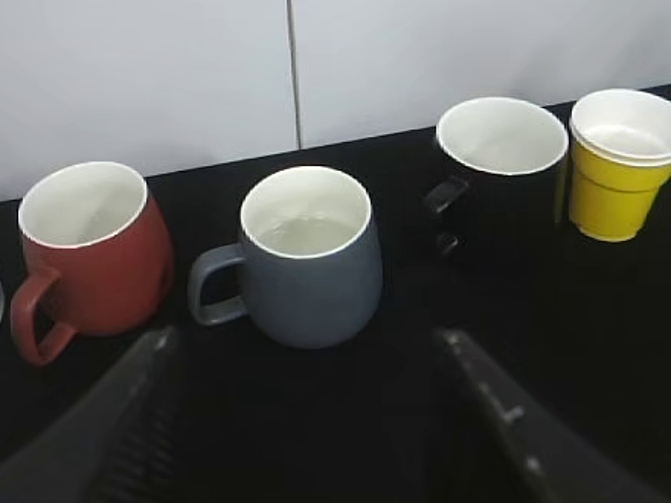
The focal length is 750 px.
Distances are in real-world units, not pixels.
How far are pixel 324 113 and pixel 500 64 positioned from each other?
152mm

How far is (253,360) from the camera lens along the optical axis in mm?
467

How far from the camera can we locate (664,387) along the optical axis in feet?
1.474

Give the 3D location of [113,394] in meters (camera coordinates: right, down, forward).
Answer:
(-0.026, 0.017, 0.089)

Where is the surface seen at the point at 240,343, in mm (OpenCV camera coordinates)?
(-60, 58, 476)

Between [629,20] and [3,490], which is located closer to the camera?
[3,490]

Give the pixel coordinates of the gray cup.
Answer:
(310, 253)

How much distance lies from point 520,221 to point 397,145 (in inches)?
6.65

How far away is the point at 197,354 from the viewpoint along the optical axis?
471mm

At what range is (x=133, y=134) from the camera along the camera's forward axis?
580mm

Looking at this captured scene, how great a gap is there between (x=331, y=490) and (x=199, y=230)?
227mm

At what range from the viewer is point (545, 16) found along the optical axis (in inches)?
23.60

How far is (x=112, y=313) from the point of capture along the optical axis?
46.7 centimetres

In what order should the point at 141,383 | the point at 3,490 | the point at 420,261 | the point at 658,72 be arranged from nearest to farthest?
the point at 3,490 < the point at 141,383 < the point at 420,261 < the point at 658,72

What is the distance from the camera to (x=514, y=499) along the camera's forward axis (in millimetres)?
80

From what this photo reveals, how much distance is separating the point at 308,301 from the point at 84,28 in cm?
25.8

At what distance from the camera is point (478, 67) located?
0.617 m

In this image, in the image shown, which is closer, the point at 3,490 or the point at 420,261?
the point at 3,490
